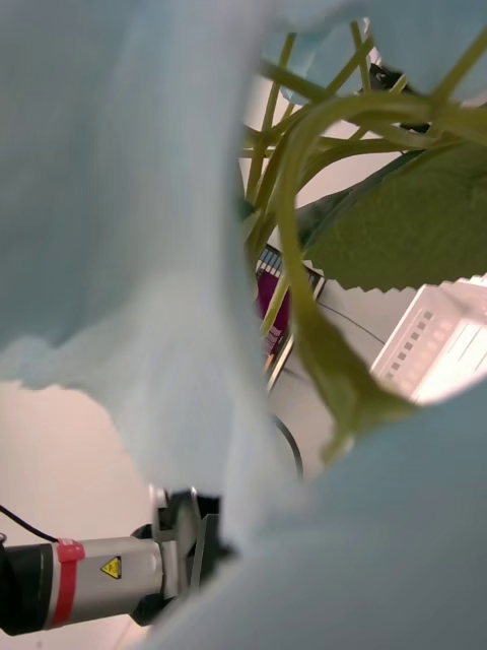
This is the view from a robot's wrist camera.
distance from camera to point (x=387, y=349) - 33.2in
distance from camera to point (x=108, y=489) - 91.0in
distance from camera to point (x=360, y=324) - 88.8in
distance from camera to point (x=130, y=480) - 90.9in
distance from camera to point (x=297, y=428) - 98.2in
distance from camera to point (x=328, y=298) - 87.7in
